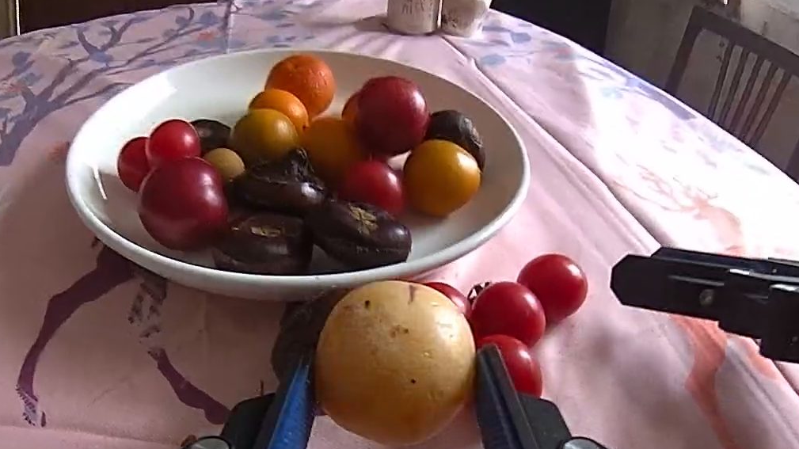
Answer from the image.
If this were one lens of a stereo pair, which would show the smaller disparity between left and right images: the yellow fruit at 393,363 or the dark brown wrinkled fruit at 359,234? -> the dark brown wrinkled fruit
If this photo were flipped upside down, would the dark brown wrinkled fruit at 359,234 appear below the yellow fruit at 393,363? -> yes
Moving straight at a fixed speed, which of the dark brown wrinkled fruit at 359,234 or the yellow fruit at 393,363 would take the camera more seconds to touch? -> the dark brown wrinkled fruit
